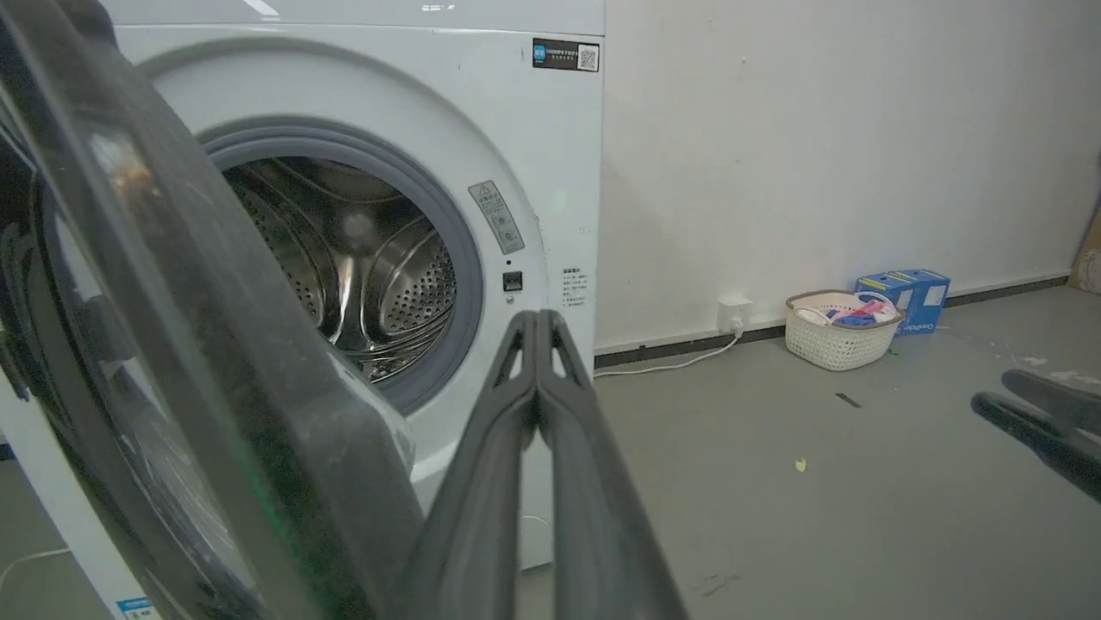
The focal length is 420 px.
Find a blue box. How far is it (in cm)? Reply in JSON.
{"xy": [915, 287], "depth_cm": 128.7}
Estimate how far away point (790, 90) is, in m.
1.053
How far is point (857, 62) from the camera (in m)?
1.072
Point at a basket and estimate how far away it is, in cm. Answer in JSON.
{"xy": [839, 347], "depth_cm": 114.9}
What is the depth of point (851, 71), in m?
1.079
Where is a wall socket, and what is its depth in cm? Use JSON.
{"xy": [735, 306], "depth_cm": 122.2}
